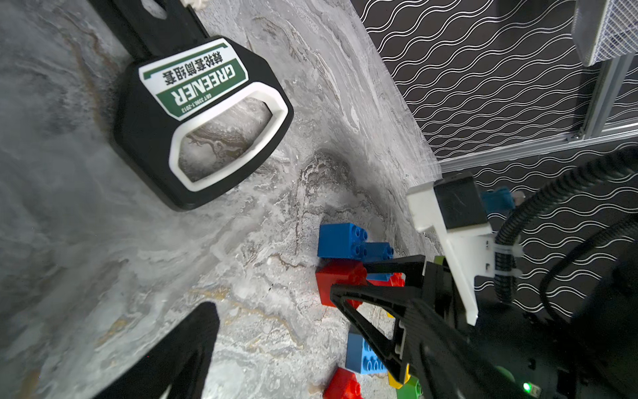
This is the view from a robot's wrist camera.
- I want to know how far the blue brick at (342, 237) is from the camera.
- 8.6 in.
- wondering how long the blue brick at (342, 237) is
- 1.8 in.
